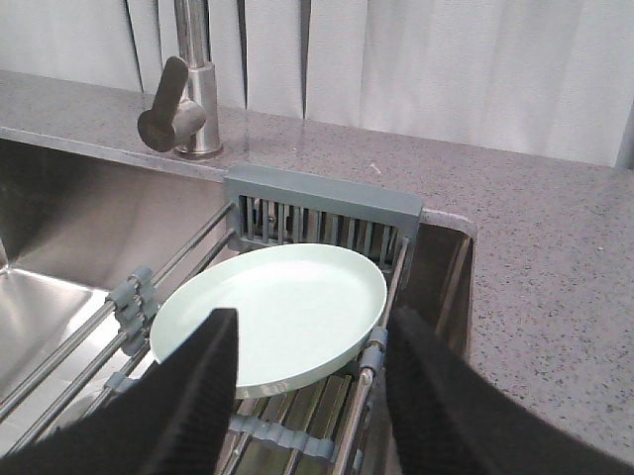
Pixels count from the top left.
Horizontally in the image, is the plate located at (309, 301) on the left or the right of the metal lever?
right
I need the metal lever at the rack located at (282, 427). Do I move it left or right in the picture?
right
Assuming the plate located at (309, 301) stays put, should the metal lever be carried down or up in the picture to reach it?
down
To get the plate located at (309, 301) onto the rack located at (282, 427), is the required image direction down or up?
down
